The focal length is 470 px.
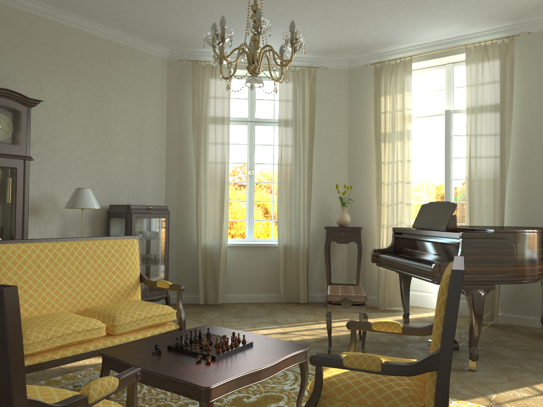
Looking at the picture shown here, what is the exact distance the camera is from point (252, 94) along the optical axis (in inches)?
283

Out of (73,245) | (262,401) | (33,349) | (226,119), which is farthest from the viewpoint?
(226,119)

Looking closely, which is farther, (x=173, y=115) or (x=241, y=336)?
(x=173, y=115)

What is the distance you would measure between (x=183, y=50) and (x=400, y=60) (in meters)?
3.06

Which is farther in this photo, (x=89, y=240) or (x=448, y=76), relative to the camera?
(x=448, y=76)

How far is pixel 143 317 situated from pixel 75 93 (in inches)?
133

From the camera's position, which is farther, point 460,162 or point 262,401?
point 460,162

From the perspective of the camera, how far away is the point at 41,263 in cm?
338

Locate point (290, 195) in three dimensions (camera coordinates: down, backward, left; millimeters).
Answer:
(-118, -6770, -279)

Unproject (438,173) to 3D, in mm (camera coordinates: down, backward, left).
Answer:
(-425, -6561, -2334)

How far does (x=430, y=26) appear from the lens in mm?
5721

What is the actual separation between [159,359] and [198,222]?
13.3 feet

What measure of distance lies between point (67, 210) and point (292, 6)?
350 centimetres

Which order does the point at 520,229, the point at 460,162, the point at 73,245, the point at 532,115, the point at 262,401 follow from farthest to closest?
the point at 460,162 → the point at 532,115 → the point at 520,229 → the point at 73,245 → the point at 262,401

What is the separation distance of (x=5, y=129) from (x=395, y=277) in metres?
4.97

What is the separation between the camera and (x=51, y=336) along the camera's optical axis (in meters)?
2.89

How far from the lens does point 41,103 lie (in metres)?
5.31

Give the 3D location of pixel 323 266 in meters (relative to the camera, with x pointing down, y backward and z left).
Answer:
(0.94, -6.99, -0.78)

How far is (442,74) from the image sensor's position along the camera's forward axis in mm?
6564

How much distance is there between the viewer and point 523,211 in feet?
18.4

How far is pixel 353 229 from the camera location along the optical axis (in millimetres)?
6525

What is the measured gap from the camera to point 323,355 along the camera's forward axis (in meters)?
1.97

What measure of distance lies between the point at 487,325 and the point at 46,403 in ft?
17.6
